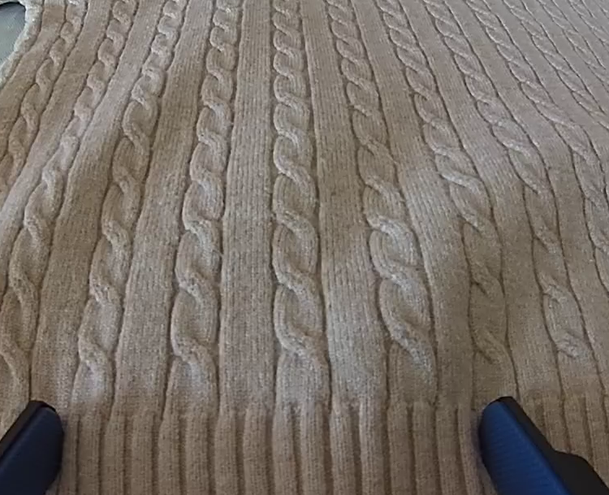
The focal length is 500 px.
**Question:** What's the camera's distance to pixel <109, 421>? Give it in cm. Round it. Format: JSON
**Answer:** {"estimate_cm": 10}

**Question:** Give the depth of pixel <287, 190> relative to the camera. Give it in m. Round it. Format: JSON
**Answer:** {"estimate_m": 0.14}

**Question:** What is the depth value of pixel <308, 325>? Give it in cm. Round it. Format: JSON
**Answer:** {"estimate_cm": 12}

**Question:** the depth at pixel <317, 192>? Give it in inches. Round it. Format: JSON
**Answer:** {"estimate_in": 6}

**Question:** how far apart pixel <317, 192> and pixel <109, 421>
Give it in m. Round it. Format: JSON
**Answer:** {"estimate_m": 0.08}

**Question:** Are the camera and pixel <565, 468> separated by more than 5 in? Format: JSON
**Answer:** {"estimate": false}

